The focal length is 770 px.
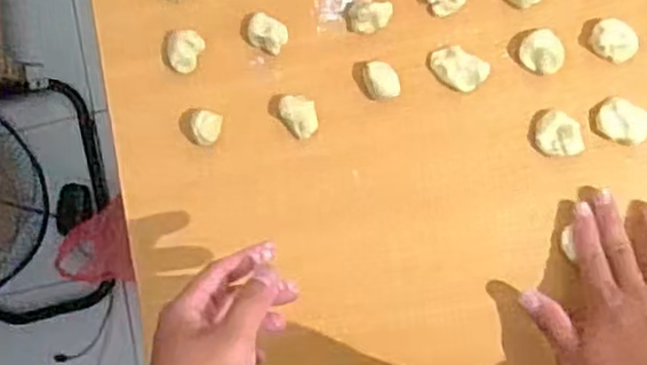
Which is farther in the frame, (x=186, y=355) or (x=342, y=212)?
(x=342, y=212)

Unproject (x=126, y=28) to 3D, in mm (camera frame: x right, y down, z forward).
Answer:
(-176, -137, 683)

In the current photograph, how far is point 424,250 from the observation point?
654mm

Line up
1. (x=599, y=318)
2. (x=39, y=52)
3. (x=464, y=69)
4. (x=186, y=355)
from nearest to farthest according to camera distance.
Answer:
(x=186, y=355) < (x=599, y=318) < (x=464, y=69) < (x=39, y=52)

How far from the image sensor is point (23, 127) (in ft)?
5.027

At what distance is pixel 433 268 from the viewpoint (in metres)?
0.651

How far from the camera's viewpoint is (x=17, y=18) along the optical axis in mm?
1542

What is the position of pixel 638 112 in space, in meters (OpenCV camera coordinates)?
(0.256, -0.057, 0.629)

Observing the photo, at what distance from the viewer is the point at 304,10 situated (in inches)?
26.43

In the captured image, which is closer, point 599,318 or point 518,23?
point 599,318

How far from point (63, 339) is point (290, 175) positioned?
1.005 m

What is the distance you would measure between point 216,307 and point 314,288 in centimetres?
17.5

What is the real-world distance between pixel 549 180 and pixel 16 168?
1037mm

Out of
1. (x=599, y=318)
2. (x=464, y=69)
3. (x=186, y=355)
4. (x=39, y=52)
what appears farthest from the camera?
(x=39, y=52)

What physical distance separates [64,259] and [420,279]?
0.922 metres

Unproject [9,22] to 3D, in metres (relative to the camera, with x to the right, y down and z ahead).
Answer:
(-0.630, -0.321, 1.538)

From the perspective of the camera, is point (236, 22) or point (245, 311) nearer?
point (245, 311)

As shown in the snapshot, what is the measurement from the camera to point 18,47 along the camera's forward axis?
1542 millimetres

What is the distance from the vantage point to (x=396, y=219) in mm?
658

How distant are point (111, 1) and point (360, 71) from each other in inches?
9.22

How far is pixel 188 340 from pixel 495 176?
308mm

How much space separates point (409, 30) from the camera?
660 millimetres

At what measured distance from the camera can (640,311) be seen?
55.8cm
